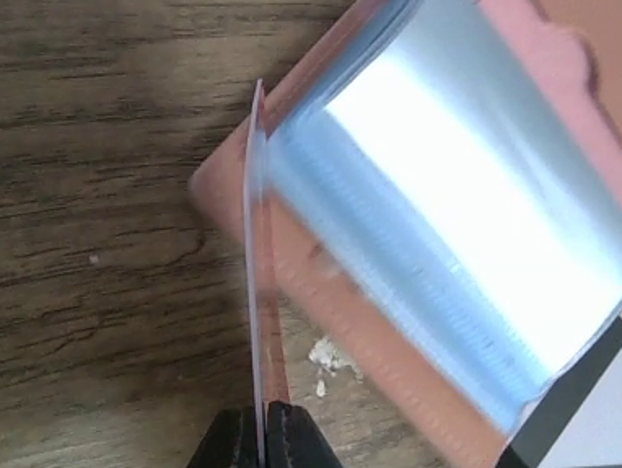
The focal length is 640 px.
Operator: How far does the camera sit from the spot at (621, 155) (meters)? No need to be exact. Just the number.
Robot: 0.18
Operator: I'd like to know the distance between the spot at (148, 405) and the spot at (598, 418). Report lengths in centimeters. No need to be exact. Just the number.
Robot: 13
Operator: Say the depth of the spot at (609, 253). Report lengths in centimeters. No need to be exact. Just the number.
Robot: 15
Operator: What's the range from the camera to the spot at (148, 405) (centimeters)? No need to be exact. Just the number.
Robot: 13
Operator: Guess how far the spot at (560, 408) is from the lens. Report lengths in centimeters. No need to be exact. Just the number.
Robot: 18
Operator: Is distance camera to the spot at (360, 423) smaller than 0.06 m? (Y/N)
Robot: N
